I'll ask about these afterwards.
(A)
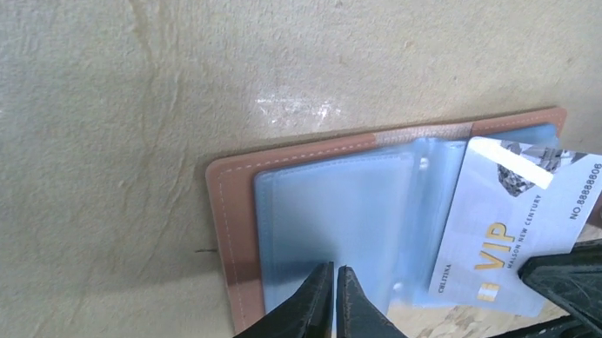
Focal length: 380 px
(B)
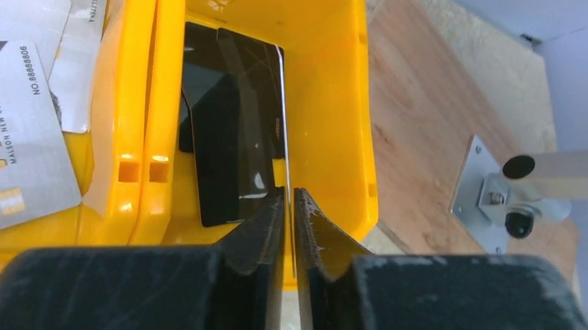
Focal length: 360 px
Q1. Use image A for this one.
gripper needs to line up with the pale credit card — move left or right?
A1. right

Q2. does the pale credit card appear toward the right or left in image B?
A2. left

